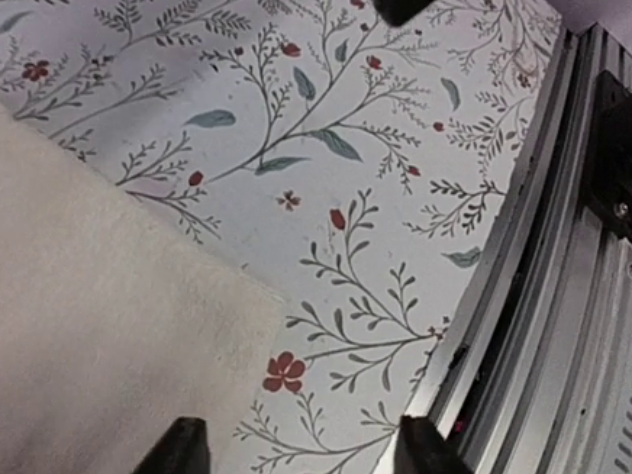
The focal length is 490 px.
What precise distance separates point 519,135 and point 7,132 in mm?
314

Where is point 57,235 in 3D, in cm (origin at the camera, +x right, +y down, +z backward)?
(-10.4, 0.1, -18.0)

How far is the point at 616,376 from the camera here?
27.0cm

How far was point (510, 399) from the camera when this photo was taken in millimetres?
237

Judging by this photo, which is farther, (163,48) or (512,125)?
(512,125)

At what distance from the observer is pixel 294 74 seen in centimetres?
26.6

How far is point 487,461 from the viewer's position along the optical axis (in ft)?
0.715

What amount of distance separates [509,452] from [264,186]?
0.183m

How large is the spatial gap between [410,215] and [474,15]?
22.3cm

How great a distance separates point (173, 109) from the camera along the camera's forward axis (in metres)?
0.228

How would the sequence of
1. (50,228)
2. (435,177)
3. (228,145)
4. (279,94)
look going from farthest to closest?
1. (435,177)
2. (279,94)
3. (228,145)
4. (50,228)

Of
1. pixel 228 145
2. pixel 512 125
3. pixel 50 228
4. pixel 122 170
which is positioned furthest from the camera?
pixel 512 125

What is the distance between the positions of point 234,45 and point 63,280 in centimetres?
15.9

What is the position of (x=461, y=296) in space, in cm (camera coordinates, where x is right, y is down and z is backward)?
(7.6, 3.2, -25.0)

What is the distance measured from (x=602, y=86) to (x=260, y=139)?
0.357 m

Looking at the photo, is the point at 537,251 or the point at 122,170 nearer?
the point at 122,170

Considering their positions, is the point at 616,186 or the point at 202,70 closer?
the point at 202,70

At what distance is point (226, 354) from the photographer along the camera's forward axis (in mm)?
194

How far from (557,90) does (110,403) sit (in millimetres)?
406

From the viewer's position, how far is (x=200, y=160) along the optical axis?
0.732 feet

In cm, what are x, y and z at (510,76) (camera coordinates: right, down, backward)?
(15.4, -12.4, -35.4)

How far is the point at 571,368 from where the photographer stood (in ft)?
0.852

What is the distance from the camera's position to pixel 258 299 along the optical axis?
0.683 ft
